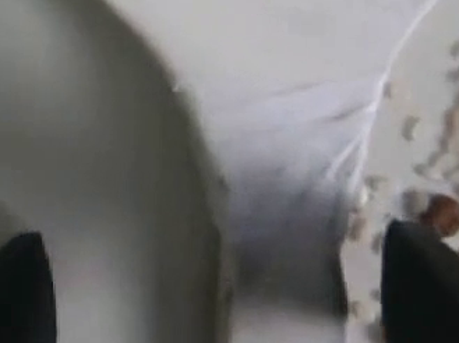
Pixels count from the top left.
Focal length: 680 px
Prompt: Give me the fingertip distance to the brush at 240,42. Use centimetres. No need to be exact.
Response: 4

